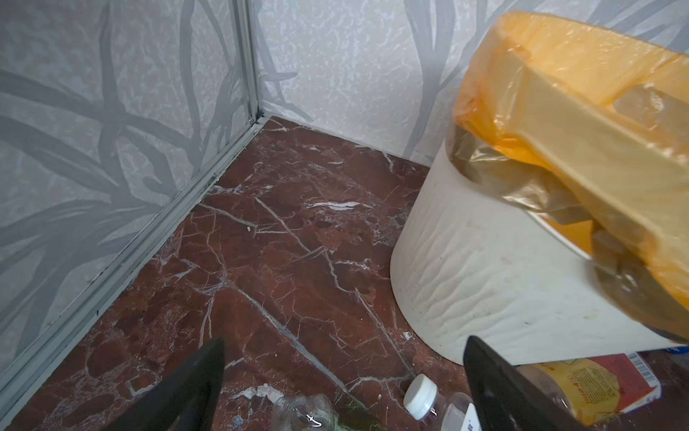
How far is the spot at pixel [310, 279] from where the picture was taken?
35.7 centimeters.
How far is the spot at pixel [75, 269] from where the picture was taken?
32.7 centimeters.
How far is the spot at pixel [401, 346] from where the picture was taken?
32.5 centimeters.
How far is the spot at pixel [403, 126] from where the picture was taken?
54.3 centimeters.
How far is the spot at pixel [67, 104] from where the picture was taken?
26.9 centimeters.
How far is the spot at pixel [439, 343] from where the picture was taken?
30.5 centimeters.
